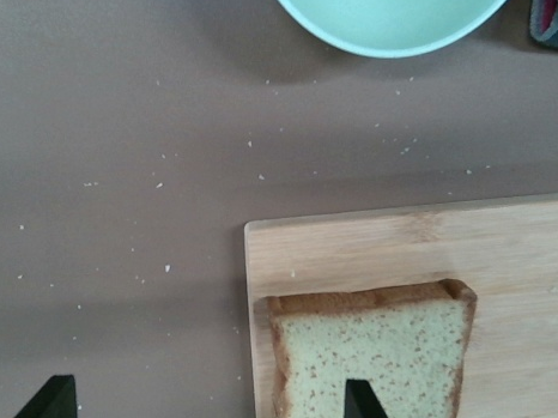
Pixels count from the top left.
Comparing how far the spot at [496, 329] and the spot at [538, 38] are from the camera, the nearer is the spot at [538, 38].
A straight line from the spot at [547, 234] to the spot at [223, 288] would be 7 inches long.
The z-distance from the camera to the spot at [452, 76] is 10 inches.
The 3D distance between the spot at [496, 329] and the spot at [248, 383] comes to 6 inches.
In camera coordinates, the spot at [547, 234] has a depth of 11 inches.
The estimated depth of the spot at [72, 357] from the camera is 10 inches.
